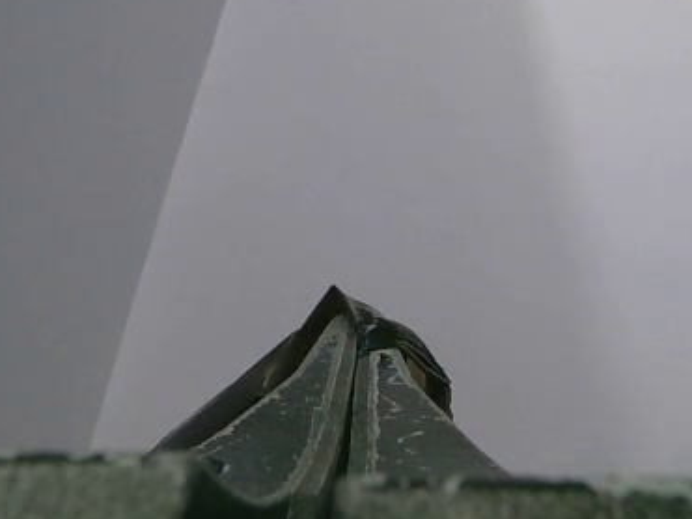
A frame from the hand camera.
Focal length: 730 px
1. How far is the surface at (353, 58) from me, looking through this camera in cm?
Looking through the camera, the surface at (353, 58) is about 75.4 cm away.
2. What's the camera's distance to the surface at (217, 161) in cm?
The camera's distance to the surface at (217, 161) comes out to 82.4 cm.
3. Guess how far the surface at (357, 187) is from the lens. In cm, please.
The scene depth at the surface at (357, 187) is 76.8 cm.
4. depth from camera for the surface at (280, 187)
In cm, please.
From the viewpoint of this photo, the surface at (280, 187) is 79.9 cm away.
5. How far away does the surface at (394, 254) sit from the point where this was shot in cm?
The estimated depth of the surface at (394, 254) from the camera is 76.1 cm.
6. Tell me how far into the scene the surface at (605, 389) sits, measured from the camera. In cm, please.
The estimated depth of the surface at (605, 389) from the camera is 70.2 cm.
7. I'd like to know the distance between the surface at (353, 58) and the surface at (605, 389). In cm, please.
Between the surface at (353, 58) and the surface at (605, 389), the distance is 41.9 cm.
